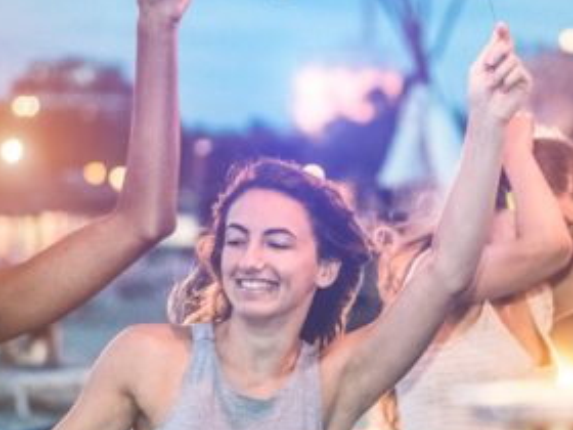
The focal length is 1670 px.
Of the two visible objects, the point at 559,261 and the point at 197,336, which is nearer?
the point at 197,336

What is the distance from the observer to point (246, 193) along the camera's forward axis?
339cm

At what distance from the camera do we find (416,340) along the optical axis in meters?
3.25

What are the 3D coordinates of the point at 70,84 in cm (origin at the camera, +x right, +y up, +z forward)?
(-895, 541, 7026)

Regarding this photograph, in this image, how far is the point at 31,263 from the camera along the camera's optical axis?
3.17 m

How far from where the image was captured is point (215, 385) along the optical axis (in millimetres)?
3216

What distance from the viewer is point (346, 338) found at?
335 cm

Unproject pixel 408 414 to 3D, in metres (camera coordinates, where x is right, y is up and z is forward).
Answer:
(0.30, -0.49, 4.15)

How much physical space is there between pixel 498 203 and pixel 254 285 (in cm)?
125

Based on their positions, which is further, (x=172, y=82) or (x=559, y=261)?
(x=559, y=261)

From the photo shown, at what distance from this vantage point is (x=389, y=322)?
128 inches

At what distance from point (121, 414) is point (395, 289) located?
1263 millimetres

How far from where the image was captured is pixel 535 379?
13.4ft

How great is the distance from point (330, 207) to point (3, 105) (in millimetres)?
55916

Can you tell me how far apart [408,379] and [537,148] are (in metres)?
0.84

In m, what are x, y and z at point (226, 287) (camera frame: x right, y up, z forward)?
(-0.12, -0.14, 3.28)

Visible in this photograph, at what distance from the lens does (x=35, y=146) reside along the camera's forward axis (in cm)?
5074

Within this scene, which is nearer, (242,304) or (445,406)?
(242,304)

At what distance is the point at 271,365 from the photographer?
10.7ft

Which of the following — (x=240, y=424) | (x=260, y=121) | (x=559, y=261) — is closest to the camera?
(x=240, y=424)

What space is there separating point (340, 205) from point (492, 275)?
27.1 inches

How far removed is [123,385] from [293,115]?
109ft

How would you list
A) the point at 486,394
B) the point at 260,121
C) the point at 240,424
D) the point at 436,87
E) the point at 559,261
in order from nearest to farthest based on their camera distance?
1. the point at 486,394
2. the point at 240,424
3. the point at 559,261
4. the point at 436,87
5. the point at 260,121
